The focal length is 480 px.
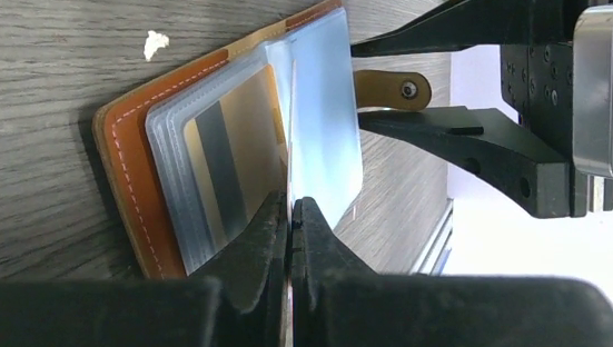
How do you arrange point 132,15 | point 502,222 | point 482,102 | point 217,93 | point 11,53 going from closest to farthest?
point 11,53 < point 132,15 < point 217,93 < point 482,102 < point 502,222

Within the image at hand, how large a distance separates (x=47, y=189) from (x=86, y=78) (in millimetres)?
27

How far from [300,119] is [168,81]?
73 millimetres

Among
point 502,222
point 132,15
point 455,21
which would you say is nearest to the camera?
point 132,15

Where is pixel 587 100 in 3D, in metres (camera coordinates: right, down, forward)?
(0.067, -0.017, 0.115)

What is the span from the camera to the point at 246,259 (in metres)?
0.094

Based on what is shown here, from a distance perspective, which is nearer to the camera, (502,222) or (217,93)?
(217,93)

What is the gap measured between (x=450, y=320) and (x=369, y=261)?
11.77 inches

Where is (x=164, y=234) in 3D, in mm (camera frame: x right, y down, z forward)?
(-37, 16, 125)

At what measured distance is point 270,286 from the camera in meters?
0.082

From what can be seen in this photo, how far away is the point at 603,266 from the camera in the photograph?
1.968ft

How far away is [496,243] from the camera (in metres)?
0.651

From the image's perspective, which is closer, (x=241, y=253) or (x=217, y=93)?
(x=241, y=253)

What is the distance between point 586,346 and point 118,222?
0.110 m

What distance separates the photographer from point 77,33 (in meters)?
0.105

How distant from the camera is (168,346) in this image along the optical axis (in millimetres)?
32

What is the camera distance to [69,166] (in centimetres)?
10.6

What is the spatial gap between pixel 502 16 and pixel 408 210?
0.271 meters

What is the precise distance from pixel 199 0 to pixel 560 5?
114 millimetres

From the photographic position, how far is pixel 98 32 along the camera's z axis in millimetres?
110

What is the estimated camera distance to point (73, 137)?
0.349 feet

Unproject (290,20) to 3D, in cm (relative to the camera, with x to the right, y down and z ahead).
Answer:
(-0.6, -6.2, 19.2)

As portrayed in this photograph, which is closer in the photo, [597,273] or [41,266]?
[41,266]
